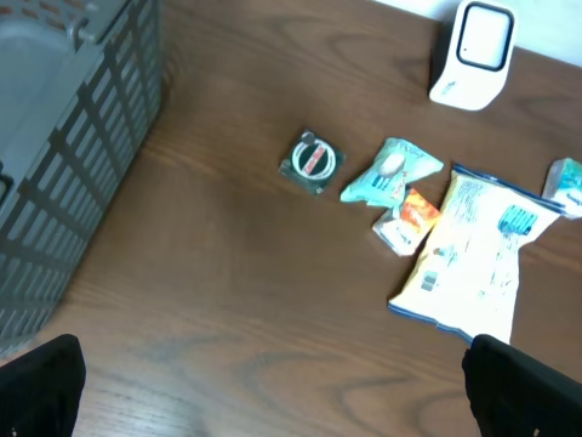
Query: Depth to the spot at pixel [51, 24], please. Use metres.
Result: 0.450 m
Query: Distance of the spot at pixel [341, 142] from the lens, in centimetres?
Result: 53.9 cm
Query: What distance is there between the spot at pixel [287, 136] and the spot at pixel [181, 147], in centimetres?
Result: 14.0 cm
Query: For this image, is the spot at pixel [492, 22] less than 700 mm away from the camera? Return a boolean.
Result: true
